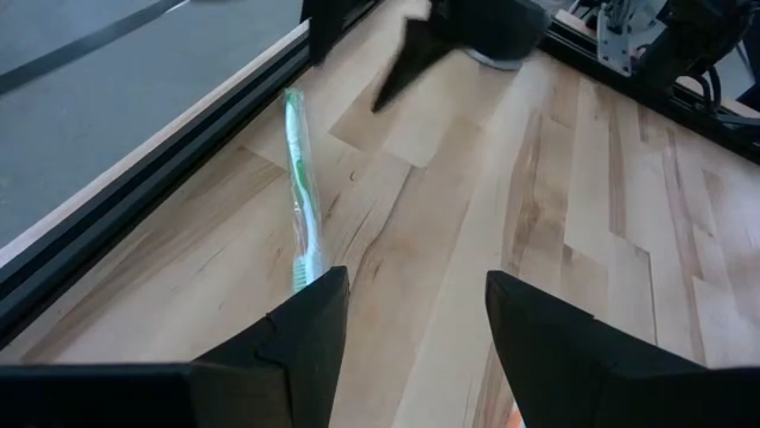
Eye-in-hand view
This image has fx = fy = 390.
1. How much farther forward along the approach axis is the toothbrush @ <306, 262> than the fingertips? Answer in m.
0.115 metres
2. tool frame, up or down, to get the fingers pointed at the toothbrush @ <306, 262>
down
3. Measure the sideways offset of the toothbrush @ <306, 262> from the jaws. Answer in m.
0.057 metres left
